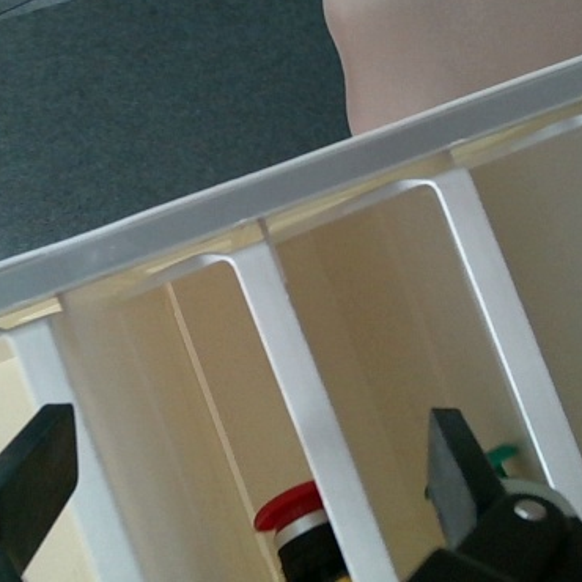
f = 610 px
wrist view, fingers at the red button at (290, 515), up or down?
(1) down (2) up
Answer: 1
Looking at the image, is the red button at (290, 515) situated on the gripper's left or right?
(1) left (2) right
Answer: 2
To aim straight at the drawer at (254, 244), how far up or down in the end effector's frame should the gripper travel?
(1) 2.0 in down (2) 2.0 in up
Answer: 2
Along the approach vector, what's the offset from the TCP to the drawer at (254, 244)?
Answer: 0.8 in.
Determine if the end effector, advanced 1.4 in along its pointing direction, would still be short of the red button at (290, 515).
(1) Yes (2) No
Answer: 1
